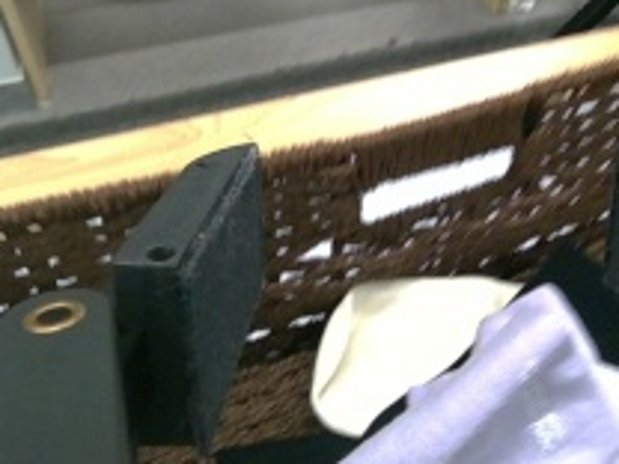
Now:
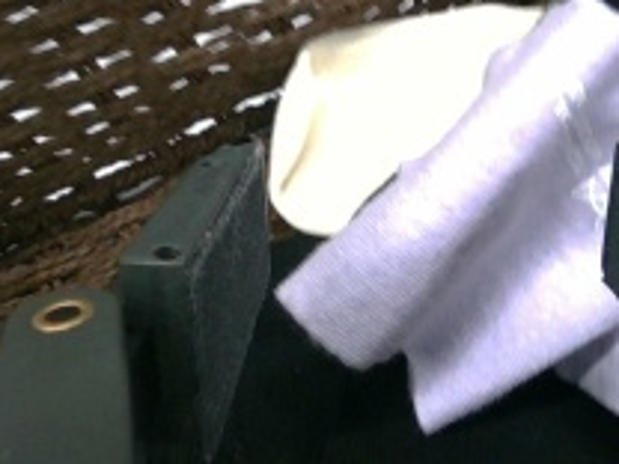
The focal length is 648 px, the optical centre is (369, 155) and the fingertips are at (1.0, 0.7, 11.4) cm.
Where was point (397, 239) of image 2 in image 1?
[417, 442]
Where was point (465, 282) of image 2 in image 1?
out of view
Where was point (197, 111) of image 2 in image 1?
[262, 324]
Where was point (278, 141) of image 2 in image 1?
[322, 357]
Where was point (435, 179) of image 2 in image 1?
[444, 406]
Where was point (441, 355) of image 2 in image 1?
out of view
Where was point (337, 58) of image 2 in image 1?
[372, 300]
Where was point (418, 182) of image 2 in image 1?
[433, 406]
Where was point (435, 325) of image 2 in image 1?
out of view
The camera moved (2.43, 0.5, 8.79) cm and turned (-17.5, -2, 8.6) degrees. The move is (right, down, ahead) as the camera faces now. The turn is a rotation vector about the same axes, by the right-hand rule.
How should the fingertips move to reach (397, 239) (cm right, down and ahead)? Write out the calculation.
Same point in image 1: (417, 442)
Lens distortion: small
With the camera's turn undone = (417, 442) rotated by (17.5, 2, -8.6) degrees = (460, 218)
Shift in x = 460 - 397 = 63 px
Pixels from centre = 460 - 369 = 91 px
Depth = (focal length * move right - pixels from centre * move ahead) / shift = (648 * 2.43 - 91 * 8.79) / 63 = (1574.64 - 799.89) / 63 = 774.75 / 63 = 12.3 cm
Right of the camera = (x - centre x) * depth / focal length = (397 - 369) * 12.3 / 648 = 0.5 cm
Down from the camera = (y - centre y) * depth / focal length = (239 - 155) * 12.3 / 648 = 1.6 cm
Offset = (right, down, depth) - fingertips = (0.5, 1.6, 12.3) - (1.0, 0.7, 11.4) = (-0.5, 0.9, 0.9) cm
Is that point where the fingertips would close? maybe
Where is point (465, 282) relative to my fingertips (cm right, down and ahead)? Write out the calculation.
Same point in image 1: out of view, so can't triangulate
Depth by eye ≈ 13.1 cm
Right of the camera = (x - centre x) * depth / focal length = (465 - 369) * 13.1 / 648 = 1.9 cm
Down from the camera = (y - centre y) * depth / focal length = (282 - 155) * 13.1 / 648 = 2.6 cm
Offset = (right, down, depth) - fingertips = (1.9, 2.6, 13.1) - (1.0, 0.7, 11.4) = (0.9, 1.9, 1.7) cm
Is that point where the fingertips would close? no
